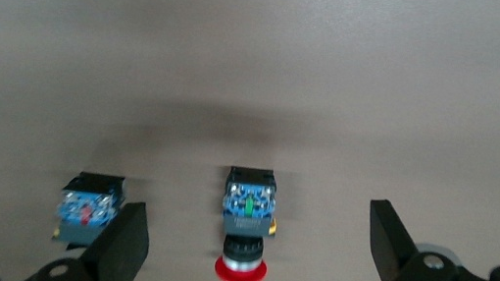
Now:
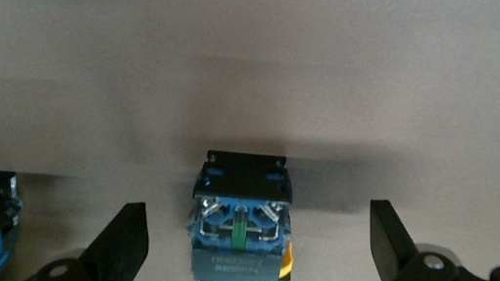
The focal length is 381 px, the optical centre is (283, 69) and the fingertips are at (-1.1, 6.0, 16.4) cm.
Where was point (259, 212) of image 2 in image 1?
[260, 193]
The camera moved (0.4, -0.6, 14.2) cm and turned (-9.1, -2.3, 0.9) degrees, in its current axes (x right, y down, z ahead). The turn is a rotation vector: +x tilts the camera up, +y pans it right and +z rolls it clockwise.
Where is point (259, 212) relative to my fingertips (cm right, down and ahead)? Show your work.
In image 1: (260, 193)
Lens distortion: small
Without the rotation = (260, 193) rotated by (9.1, 2.3, -0.9) degrees = (277, 129)
Parallax in y = 129 - 212 = -83 px
Pixels from centre = 129 - 69 = 60 px
Depth = (focal length × move down - pixels from centre × move ahead) / parallax = (381 × (-0.6) - 60 × 14.2) / (-83) = (-228.6 - 852) / (-83) = -1080.6 / (-83) = 13.0 cm
Right of the camera = (x - centre x) × depth / focal length = (259 - 283) × 13.0 / 381 = -0.8 cm
Down from the camera = (y - centre y) × depth / focal length = (212 - 69) × 13.0 / 381 = 4.9 cm
From the fingertips = (right, down, depth) - fingertips = (-0.8, 4.9, 13.0) - (-1.1, 6.0, 16.4) = (0.3, -1.1, -3.4) cm
Between the fingers? maybe
